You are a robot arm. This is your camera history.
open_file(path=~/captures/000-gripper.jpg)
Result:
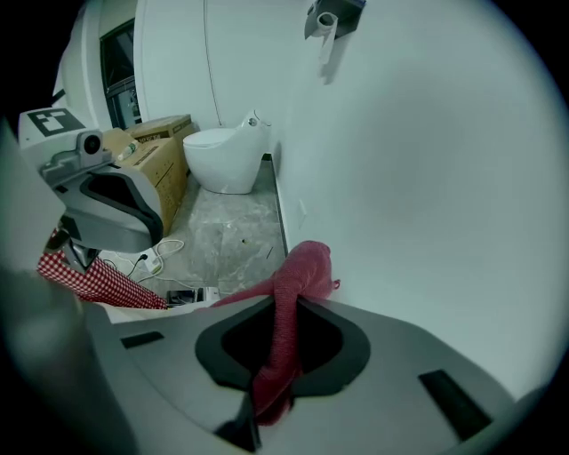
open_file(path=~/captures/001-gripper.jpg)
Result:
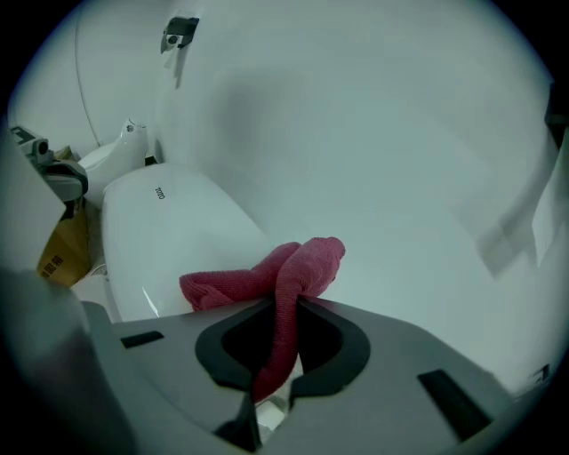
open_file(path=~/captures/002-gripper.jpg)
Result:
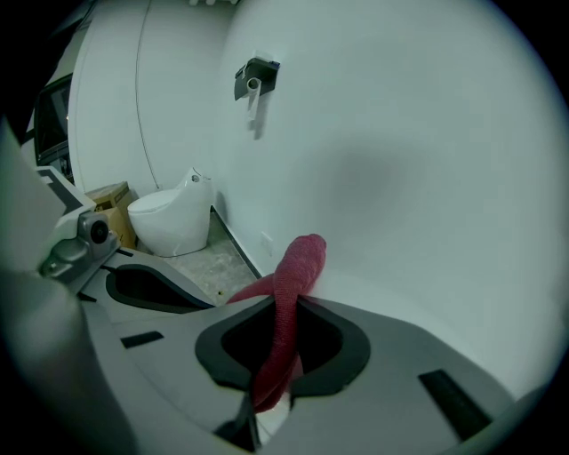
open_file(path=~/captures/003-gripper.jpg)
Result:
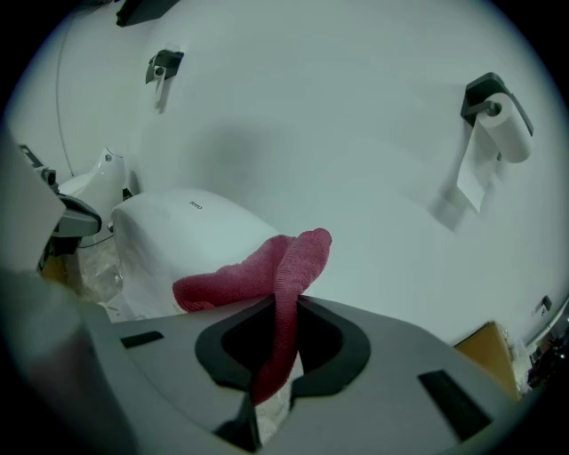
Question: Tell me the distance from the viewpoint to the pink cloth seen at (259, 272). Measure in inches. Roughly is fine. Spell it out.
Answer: Four inches.

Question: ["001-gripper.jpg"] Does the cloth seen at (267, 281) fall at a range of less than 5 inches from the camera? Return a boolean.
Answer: True

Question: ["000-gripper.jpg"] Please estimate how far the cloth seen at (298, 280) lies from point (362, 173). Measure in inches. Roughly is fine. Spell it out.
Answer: Ten inches.

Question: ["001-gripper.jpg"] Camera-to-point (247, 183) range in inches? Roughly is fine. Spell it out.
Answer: Thirteen inches.

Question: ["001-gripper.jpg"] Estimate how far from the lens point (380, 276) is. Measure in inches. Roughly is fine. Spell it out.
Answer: Nine inches.

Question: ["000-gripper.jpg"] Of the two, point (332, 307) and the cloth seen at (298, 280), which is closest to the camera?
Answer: Point (332, 307).

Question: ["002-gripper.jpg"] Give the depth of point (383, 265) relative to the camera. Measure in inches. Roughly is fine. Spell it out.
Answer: Ten inches.

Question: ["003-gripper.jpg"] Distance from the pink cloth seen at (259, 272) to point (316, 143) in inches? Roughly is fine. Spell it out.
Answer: Eleven inches.

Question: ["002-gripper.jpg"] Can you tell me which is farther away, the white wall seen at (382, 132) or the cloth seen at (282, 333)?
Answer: The white wall.

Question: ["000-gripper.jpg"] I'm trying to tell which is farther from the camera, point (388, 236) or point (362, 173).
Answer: Point (362, 173).

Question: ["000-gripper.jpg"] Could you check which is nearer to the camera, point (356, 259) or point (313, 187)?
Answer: Point (356, 259).

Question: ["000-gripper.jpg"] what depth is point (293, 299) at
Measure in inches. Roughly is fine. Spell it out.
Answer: Four inches.

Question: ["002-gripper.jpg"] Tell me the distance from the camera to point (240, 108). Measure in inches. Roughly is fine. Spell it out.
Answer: Twenty-two inches.

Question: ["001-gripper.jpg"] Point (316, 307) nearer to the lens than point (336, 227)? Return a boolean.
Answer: True

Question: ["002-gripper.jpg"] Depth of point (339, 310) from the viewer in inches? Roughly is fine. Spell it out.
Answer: Three inches.

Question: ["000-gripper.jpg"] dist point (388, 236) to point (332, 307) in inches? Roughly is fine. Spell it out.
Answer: Seven inches.

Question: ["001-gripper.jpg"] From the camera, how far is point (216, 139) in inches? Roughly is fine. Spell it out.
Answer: Thirteen inches.

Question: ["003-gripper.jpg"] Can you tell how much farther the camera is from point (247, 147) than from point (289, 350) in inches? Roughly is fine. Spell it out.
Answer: Nine inches.

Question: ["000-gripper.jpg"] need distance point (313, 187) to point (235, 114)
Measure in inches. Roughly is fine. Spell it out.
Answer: Fifty-one inches.

